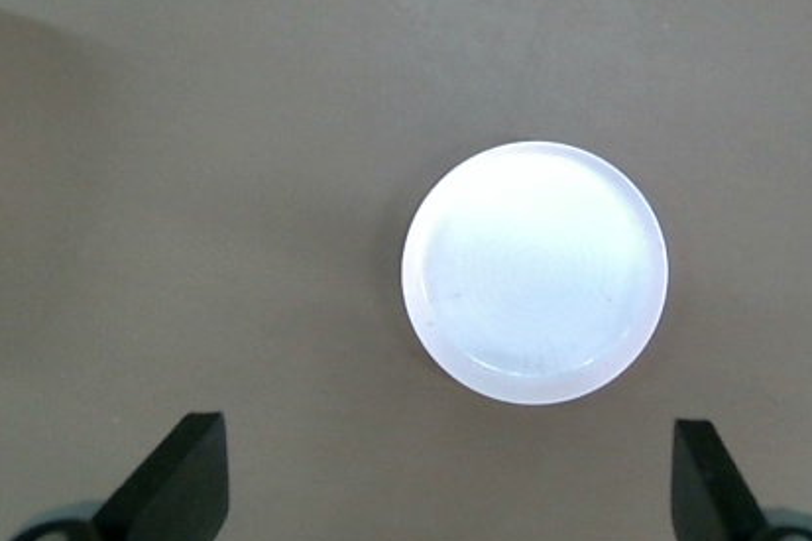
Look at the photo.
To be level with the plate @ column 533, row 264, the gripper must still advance 37.2 cm.
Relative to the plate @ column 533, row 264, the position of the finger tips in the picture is lower.
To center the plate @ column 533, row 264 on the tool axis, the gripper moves 3.4 cm right and 5.7 cm down.
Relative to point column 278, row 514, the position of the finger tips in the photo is higher.
